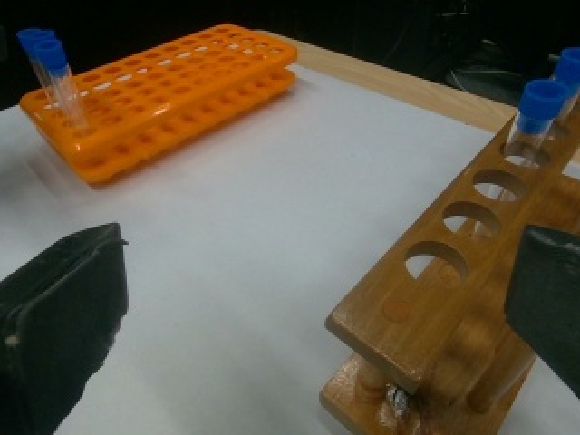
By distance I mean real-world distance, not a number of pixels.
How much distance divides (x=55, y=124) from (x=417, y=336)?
0.31m

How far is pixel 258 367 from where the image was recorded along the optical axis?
0.21m

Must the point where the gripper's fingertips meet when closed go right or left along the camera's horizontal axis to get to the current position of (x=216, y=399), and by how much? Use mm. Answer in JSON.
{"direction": "left", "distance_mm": 42}

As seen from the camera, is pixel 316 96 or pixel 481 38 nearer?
pixel 316 96

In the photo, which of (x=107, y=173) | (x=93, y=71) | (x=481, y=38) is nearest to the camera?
(x=107, y=173)

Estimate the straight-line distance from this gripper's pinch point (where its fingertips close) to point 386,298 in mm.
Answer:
45

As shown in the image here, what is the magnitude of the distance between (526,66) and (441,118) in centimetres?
143.8

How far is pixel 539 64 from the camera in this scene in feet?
4.71

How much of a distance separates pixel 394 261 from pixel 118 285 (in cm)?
10.3

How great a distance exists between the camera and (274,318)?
0.759 ft

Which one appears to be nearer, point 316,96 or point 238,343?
point 238,343

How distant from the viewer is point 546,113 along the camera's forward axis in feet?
0.55

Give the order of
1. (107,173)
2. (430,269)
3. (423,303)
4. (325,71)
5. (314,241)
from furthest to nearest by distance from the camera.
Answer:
(325,71), (107,173), (314,241), (430,269), (423,303)

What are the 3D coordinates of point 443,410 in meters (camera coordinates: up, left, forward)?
(-0.086, -0.068, 0.178)

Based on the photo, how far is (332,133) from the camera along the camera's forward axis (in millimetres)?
369

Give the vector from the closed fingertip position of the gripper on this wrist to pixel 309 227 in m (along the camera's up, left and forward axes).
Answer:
(-0.001, -0.009, 0.171)

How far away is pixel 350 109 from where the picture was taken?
1.305ft

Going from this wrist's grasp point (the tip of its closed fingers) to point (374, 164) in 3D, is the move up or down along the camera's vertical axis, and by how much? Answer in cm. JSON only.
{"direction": "up", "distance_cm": 5.1}

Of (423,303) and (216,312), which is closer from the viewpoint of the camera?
(423,303)

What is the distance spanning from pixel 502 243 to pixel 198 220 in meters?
0.20

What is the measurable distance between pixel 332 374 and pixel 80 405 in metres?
0.13

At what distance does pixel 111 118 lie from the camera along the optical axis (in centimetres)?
31.3

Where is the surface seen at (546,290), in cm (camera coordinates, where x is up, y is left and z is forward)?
(-1.4, -4.9, 7.7)

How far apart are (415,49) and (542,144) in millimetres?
1449

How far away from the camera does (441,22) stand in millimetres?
1551

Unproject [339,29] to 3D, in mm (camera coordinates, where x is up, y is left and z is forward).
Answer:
(697, -184, 1466)

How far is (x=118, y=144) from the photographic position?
30.6 cm
